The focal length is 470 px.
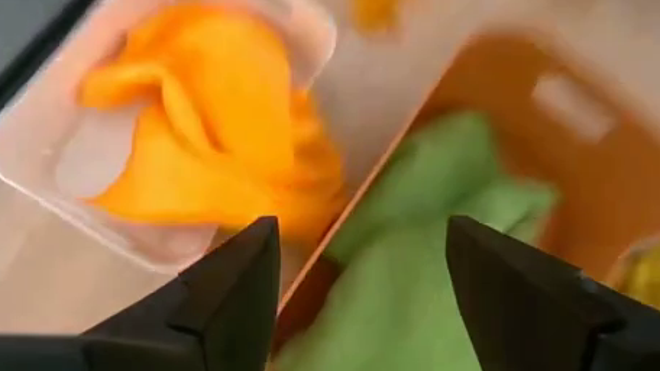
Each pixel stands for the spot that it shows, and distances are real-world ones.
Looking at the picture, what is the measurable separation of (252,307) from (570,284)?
0.051 meters

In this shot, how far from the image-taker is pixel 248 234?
0.317 feet

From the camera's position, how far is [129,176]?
10.72 inches

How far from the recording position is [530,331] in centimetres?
7.4

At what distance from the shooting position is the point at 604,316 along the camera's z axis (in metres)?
0.063

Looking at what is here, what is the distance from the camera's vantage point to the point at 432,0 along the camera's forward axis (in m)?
0.433

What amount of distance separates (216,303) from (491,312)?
0.051 m

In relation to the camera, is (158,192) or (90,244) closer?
(158,192)

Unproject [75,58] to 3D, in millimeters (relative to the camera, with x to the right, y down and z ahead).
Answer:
(-153, -76, 275)

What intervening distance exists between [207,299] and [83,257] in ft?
1.006

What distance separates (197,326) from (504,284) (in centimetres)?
5.1

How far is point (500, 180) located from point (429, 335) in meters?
0.149

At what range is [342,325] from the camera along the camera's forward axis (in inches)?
11.49

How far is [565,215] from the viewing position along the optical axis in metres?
0.389

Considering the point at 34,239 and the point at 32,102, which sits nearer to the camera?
the point at 32,102

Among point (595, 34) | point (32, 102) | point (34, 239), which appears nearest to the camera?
point (32, 102)

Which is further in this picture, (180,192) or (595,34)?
(595,34)

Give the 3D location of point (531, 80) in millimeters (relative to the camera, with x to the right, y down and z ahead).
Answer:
(139, -72, 322)

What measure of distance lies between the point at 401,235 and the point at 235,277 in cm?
25.4

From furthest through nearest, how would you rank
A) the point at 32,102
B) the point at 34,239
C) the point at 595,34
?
the point at 595,34 > the point at 34,239 > the point at 32,102

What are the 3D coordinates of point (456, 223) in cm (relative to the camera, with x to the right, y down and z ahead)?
(2.8, 0.8, 10.5)

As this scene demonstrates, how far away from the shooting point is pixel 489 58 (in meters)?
0.317

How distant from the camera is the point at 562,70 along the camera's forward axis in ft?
0.996
